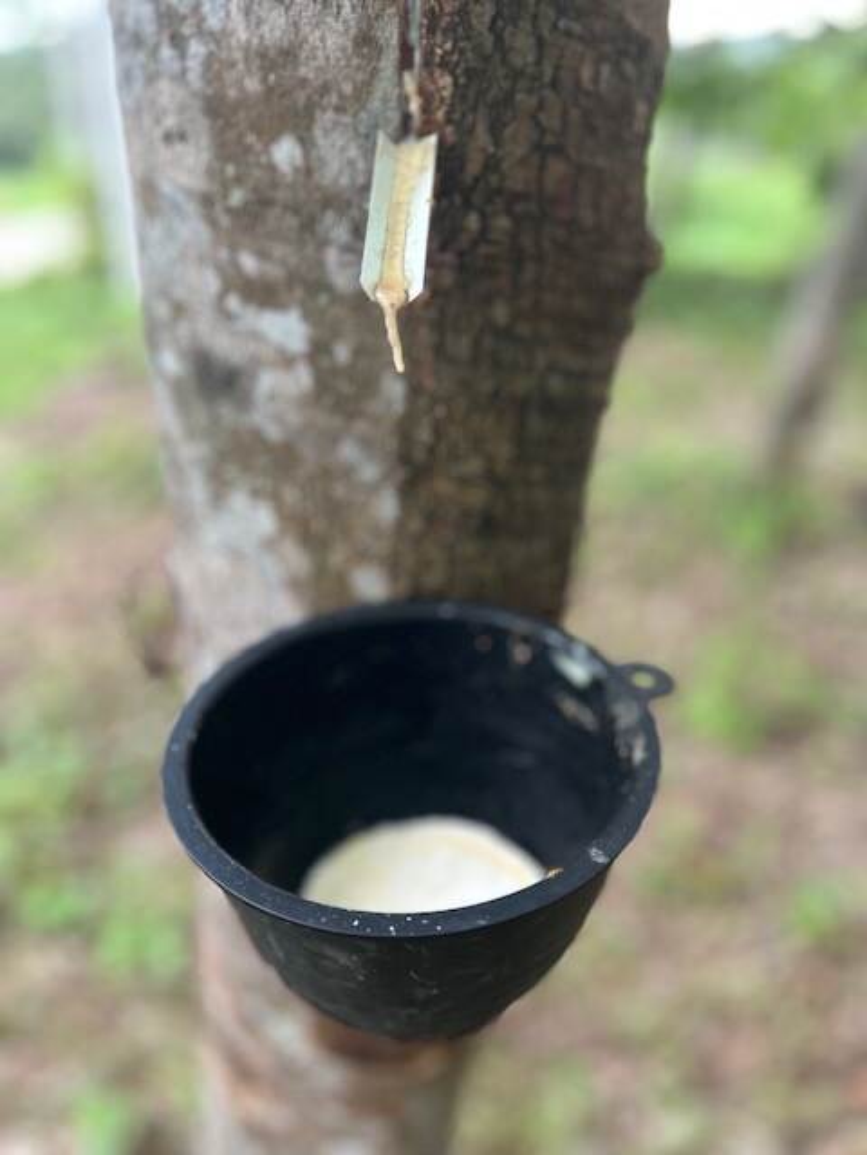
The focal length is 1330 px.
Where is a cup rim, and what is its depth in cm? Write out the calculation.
Position in the image: (412, 921)
Opposite edges: (163, 794), (658, 769)
Span in the image = √((658 - 163)² + (794 - 769)²) = 496 px
Real span ≈ 13.3 cm
Distance from the camera = focal length · real span / span in the image = 1330 · 13.3 / 496 = 35.7 cm
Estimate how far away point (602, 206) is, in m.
0.39
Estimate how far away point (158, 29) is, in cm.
37.4
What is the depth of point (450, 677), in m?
0.43
